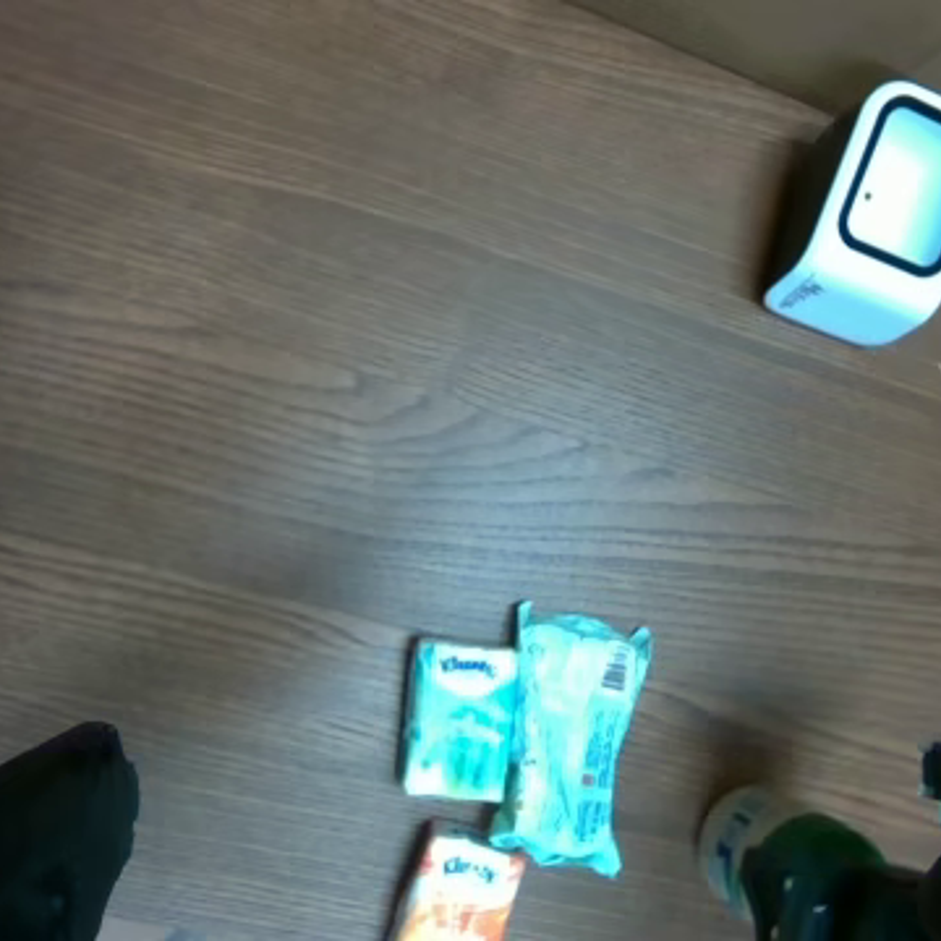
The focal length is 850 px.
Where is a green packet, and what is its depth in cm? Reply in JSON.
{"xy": [584, 665], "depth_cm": 44.4}
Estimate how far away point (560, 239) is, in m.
0.487
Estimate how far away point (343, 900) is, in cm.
42.3
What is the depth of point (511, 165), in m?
0.483
